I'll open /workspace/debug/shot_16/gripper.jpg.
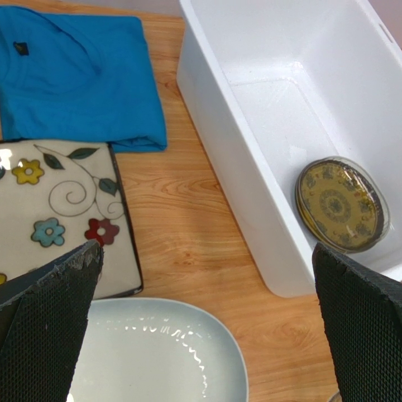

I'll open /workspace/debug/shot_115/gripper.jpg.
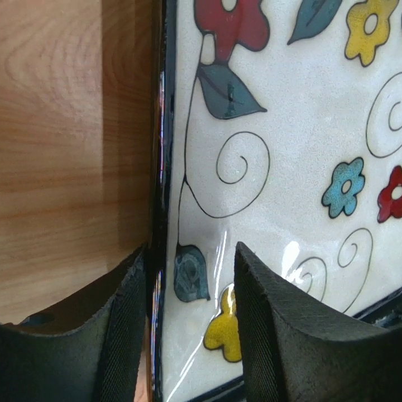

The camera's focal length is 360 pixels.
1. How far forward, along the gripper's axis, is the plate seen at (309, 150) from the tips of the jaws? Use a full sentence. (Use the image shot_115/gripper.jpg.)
For the fingertips to be even with the plate seen at (309, 150), the arm must advance 4.7cm.
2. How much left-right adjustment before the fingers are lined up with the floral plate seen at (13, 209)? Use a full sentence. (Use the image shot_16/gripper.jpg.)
In the left-right direction, the floral plate seen at (13, 209) is displaced from the claw by 22.5cm to the left.
